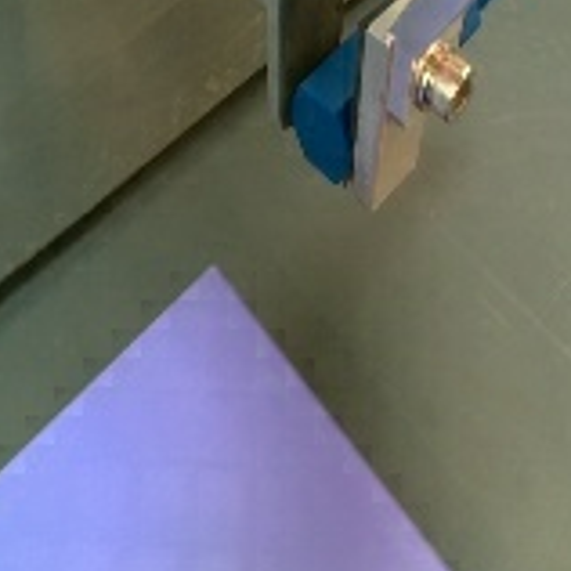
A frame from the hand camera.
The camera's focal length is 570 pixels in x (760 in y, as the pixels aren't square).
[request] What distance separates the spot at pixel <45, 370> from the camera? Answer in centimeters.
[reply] 20.4 centimeters
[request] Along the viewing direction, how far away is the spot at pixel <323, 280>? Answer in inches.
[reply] 8.5 inches
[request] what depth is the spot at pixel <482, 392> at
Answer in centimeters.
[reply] 19.6 centimeters
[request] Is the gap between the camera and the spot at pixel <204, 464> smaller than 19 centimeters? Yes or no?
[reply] yes
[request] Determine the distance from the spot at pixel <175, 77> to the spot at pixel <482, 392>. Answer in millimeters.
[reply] 151 millimeters
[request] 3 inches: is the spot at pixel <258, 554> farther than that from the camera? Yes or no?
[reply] yes
